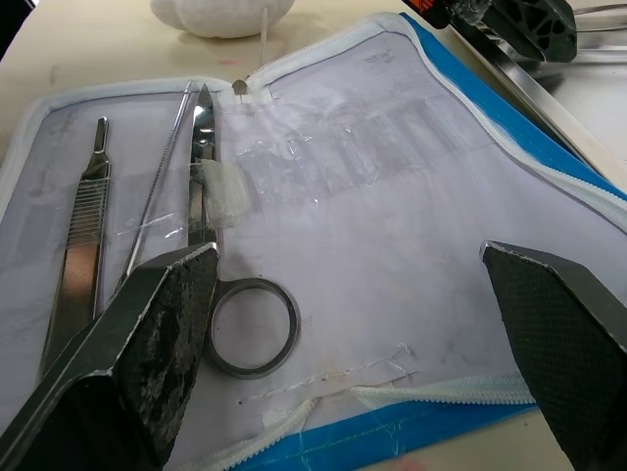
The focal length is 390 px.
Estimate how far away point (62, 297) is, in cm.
9.8
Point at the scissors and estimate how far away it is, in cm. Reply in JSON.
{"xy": [203, 136], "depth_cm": 13.9}
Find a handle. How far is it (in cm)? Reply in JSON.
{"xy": [227, 289], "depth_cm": 10.1}
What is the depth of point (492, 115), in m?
0.131
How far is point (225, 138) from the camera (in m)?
0.139
